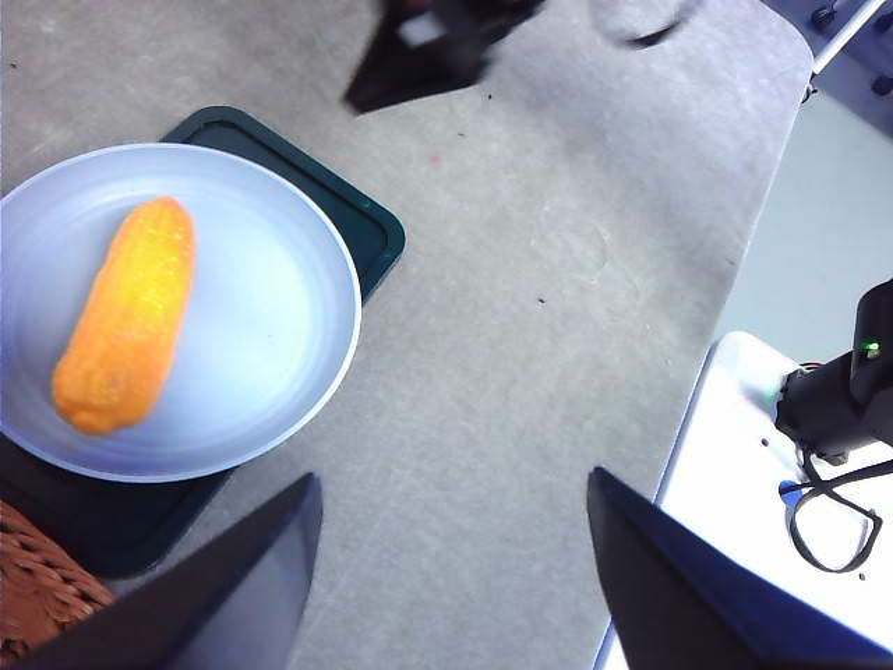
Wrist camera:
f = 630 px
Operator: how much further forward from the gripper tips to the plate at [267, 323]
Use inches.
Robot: Roughly 9.9 inches.
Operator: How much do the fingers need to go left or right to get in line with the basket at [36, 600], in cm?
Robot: Left by 16.9 centimeters.
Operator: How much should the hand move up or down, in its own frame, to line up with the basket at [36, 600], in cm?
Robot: Down by 11.8 centimeters.
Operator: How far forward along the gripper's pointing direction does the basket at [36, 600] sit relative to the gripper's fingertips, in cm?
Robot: Roughly 9.5 centimeters.
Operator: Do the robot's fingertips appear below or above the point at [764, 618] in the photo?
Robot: Above.
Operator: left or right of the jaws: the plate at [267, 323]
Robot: Left.
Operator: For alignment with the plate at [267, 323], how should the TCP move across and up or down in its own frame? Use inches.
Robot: Left by 4.5 inches, then down by 2.1 inches.
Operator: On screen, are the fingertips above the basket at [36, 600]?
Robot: Yes.
